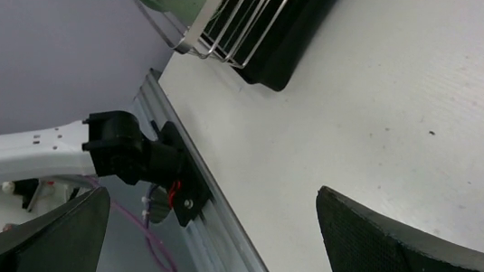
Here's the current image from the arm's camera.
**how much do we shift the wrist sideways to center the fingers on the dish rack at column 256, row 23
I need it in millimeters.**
right by 49 mm

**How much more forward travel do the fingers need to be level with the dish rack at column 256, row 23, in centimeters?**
approx. 28.4 cm

